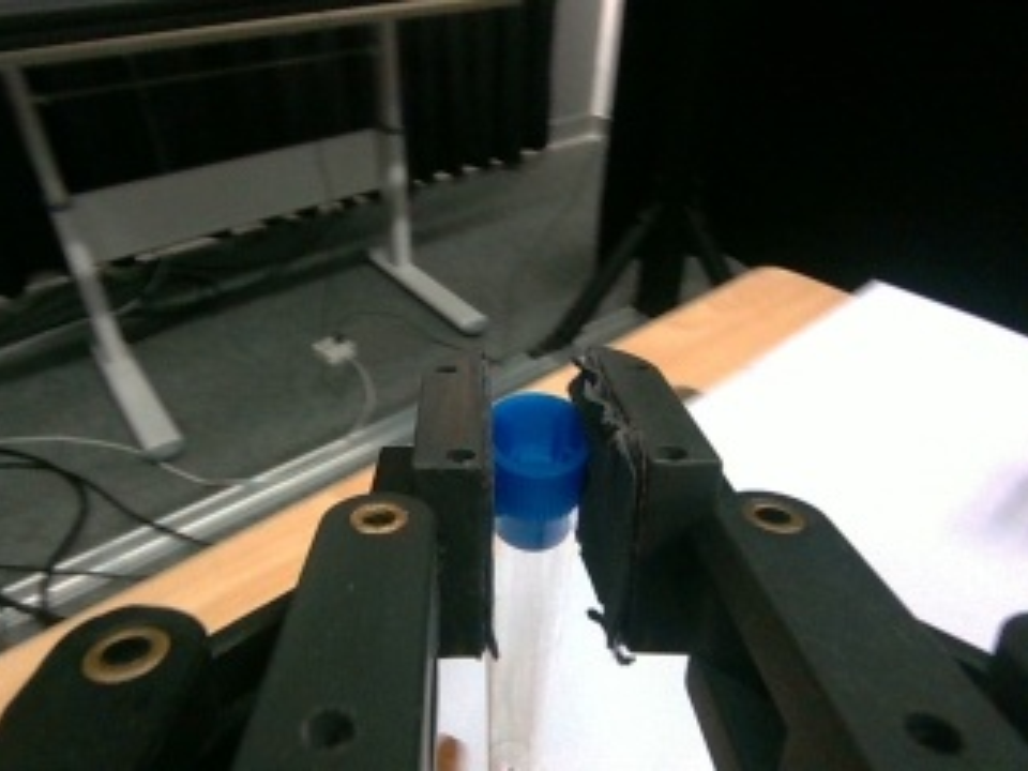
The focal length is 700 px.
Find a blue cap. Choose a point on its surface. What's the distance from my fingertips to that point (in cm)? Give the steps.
Where the fingertips would meet: pixel (533, 426), depth ≈ 11.2 cm
Blue cap: pixel (538, 425), depth ≈ 9.9 cm
Ahead = object depth − fingertip depth = 9.9 − 11.2 = -1.3 cm
Right of the fingertips ≈ -0.1 cm
Down from the fingertips ≈ -0.1 cm
Total distance = √(ahead² + right² + down²) = √((-1.3)² + (-0.1)² + (-0.1)²) = 1.3 cm
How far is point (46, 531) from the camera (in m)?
1.204
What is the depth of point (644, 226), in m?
1.521
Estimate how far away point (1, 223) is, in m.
1.720
